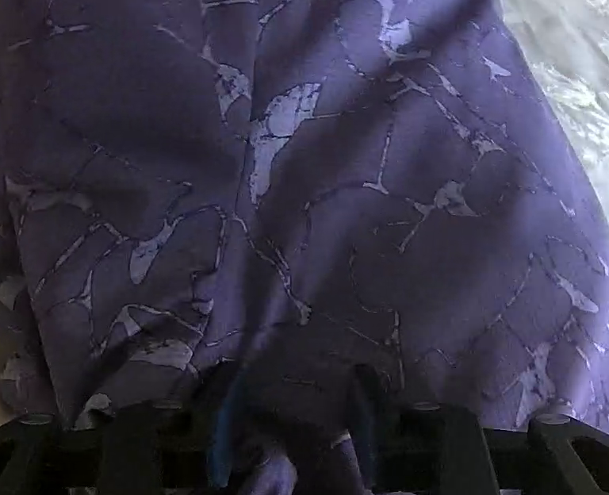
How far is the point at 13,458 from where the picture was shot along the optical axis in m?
0.08

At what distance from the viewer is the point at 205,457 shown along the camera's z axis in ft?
0.30

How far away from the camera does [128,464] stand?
8.1cm

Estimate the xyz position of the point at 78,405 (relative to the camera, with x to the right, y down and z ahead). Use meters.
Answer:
(-0.048, 0.034, 0.117)

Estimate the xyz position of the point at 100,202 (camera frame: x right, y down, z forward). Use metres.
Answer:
(-0.049, -0.011, 0.137)

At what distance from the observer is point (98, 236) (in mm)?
133

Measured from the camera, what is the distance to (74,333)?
0.12m

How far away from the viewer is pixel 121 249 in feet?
0.43

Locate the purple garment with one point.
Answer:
[304,128]

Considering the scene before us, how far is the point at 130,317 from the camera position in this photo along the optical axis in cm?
12.6

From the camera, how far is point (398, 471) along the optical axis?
89 mm
